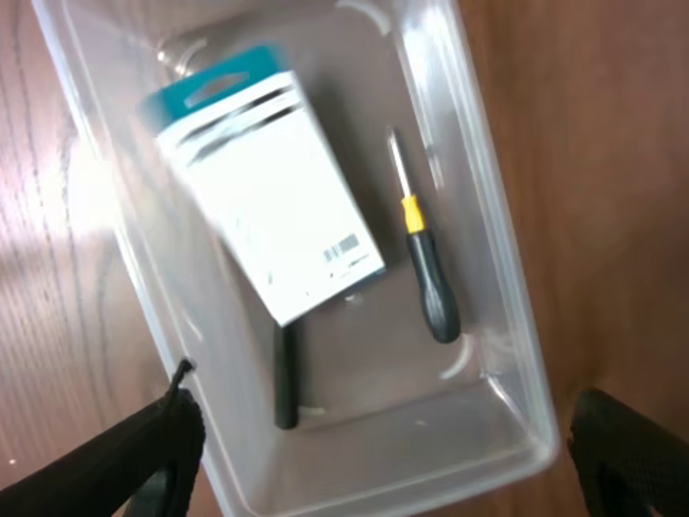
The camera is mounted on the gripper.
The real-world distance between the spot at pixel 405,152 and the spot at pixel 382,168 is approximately 1.9 cm.
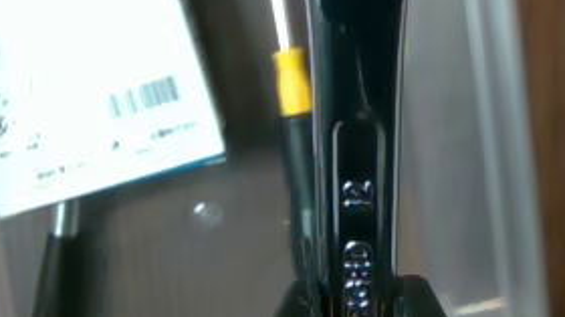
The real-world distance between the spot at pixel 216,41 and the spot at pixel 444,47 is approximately 8.9 cm.
